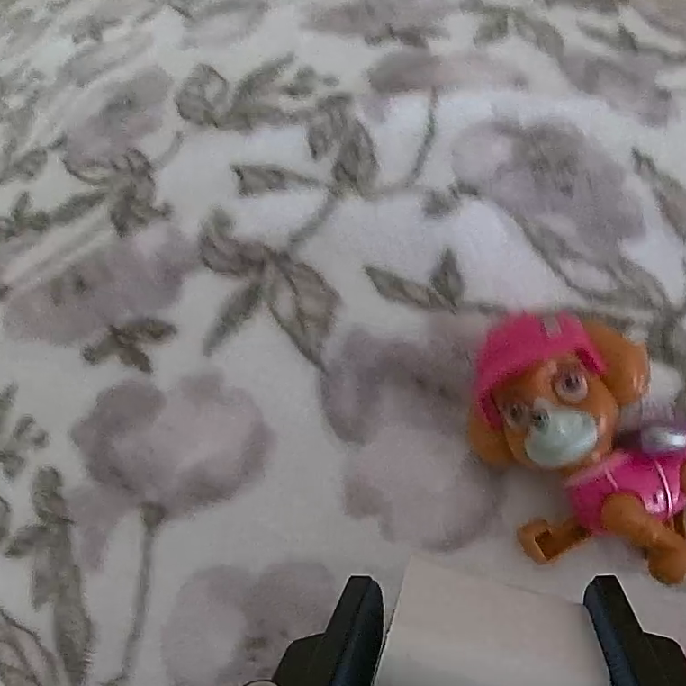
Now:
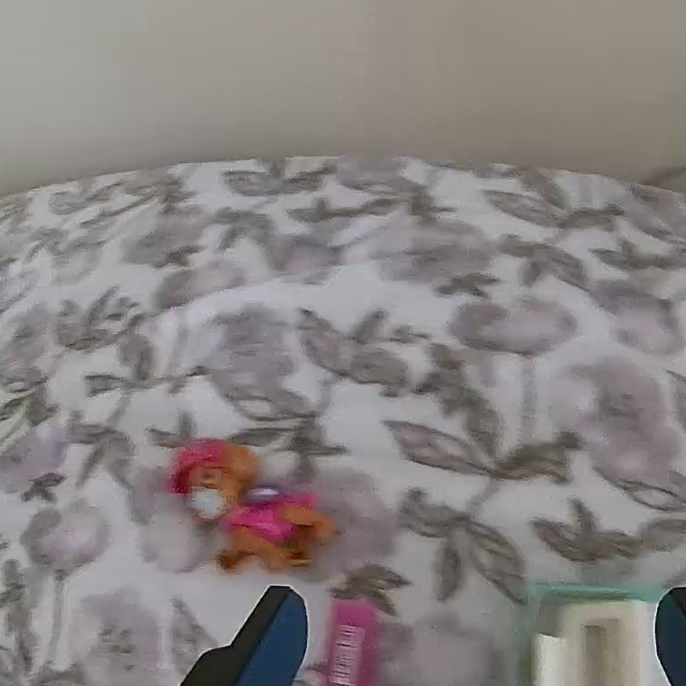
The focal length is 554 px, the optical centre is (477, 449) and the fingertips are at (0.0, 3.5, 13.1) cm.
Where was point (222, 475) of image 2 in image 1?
[595, 387]
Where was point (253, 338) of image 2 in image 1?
[566, 168]
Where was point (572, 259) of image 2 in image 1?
out of view
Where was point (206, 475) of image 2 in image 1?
[563, 381]
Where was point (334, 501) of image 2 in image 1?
out of view
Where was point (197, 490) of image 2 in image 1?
[545, 406]
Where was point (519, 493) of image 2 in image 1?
out of view
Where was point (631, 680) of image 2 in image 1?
out of view
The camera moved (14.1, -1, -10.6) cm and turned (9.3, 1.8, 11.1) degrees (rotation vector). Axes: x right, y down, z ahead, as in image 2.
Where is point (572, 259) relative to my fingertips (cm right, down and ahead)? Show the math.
Match in image 1: out of view, so can't triangulate
Depth by eye ~ 33.8 cm
Right of the camera ~ 6.1 cm
Down from the camera ~ -12.2 cm
Offset = (right, down, depth) - fingertips = (6.1, -12.2, 33.8) - (0.0, 3.5, 13.1) = (6.1, -15.7, 20.7) cm
Is that point where the fingertips would close? no
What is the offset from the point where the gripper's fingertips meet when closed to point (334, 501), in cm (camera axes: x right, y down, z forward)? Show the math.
Match in image 1: out of view, so can't triangulate
Depth by eye ~ 25.8 cm
Right of the camera ~ -6.8 cm
Down from the camera ~ 2.5 cm
Offset = (right, down, depth) - fingertips = (-6.8, 2.5, 25.8) - (0.0, 3.5, 13.1) = (-6.8, -1.0, 12.7) cm
Is that point where the fingertips would close? no
